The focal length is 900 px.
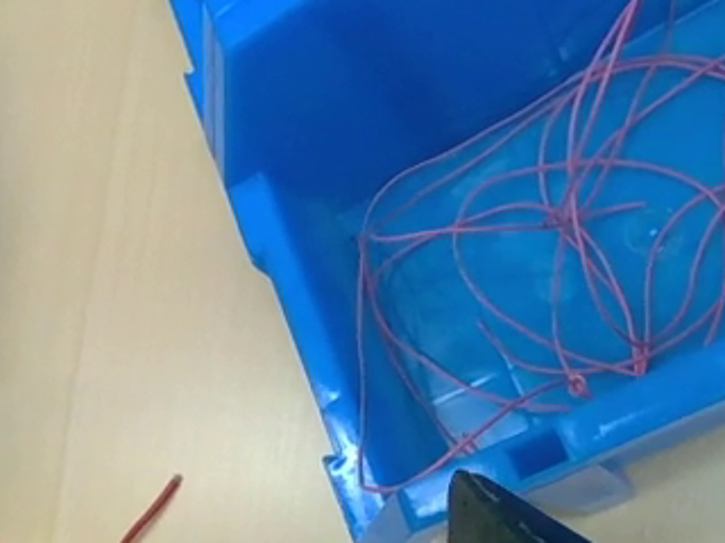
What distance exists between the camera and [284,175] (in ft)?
1.00

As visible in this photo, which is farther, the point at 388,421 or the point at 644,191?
the point at 644,191

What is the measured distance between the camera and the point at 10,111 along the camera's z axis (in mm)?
438

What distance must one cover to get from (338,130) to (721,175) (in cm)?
11.8

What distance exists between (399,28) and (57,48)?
0.776 feet

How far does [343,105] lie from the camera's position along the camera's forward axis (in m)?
0.28

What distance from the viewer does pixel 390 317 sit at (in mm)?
320

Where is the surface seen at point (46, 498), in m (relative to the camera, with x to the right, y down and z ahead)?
(-0.137, 0.098, 0.367)

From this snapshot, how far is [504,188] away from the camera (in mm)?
320

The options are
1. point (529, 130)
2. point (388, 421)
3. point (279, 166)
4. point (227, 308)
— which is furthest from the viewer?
point (227, 308)

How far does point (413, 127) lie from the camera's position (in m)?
0.31

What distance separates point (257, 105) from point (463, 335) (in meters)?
0.10

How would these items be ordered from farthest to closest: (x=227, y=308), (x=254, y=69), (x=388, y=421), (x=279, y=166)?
(x=227, y=308)
(x=279, y=166)
(x=388, y=421)
(x=254, y=69)

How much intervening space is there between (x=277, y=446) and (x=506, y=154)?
13.3cm

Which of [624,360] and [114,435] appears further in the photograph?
[114,435]

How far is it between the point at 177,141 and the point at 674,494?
242 millimetres

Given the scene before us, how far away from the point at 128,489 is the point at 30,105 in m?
0.20

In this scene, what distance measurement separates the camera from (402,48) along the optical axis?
0.895 feet

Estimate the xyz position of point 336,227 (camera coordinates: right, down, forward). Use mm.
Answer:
(-10, -16, 332)

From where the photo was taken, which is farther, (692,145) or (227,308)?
(227,308)

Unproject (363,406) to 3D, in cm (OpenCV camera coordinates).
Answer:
(0.0, 4.0, 26.8)

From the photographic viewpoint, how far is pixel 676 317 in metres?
0.29

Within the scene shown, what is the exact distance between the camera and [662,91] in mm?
309
